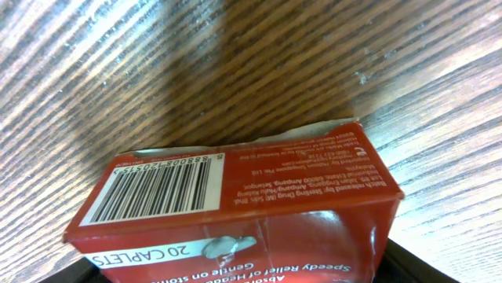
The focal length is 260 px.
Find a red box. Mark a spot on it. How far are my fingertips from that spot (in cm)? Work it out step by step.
Where the fingertips would meet: at (248, 233), depth ≈ 9.5 cm
Red box: at (271, 211), depth ≈ 5.2 cm
Forward = object depth − fingertip depth = 5.2 − 9.5 = -4.3 cm
Right of the fingertips ≈ 0.5 cm
Down from the fingertips ≈ -2.0 cm
Total distance = √(forward² + right² + down²) = √((-4.3)² + 0.5² + (-2.0)²) = 4.8 cm
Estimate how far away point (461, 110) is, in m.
0.07
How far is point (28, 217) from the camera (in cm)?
9.6
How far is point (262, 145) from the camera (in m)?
0.07
